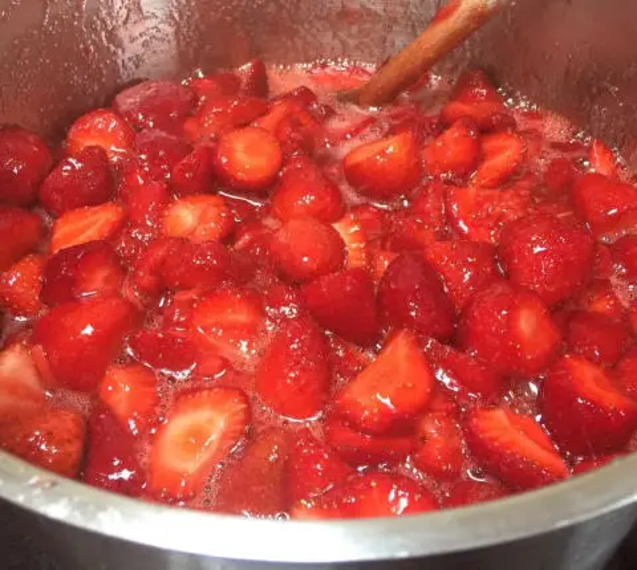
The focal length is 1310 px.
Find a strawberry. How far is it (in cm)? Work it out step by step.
Position in the image: (368, 499)
Edges: (292, 507), (430, 493)
Apparent size = sqrt((430 - 292)^2 + (507 - 493)^2) = 139 px
Real size ≈ 3.7 cm
Depth = focal length * real size / apparent size = 1310 * 3.7 / 139 = 34.9 cm
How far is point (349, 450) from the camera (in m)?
0.387
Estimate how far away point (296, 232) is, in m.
0.445
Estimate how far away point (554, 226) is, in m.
0.438
